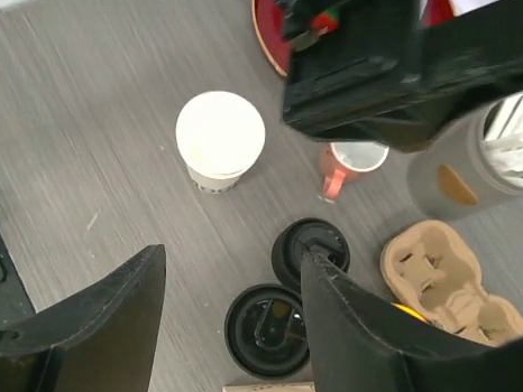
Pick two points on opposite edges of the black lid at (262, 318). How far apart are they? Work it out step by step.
Actual size: about 8.5 cm
Endpoints: (258, 286), (272, 379)
Apparent size = sqrt((272 - 258)^2 + (379 - 286)^2) = 94 px
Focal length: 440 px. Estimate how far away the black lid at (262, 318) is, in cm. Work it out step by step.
Distance from the camera = focal length * actual size / apparent size = 440 * 8.5 / 94 = 39.8 cm
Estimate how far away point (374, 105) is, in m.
0.13
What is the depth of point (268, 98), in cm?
59.6
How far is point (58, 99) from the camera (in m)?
0.56
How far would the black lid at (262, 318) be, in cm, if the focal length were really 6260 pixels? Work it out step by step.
Distance from the camera = focal length * actual size / apparent size = 6260 * 8.5 / 94 = 566.1 cm
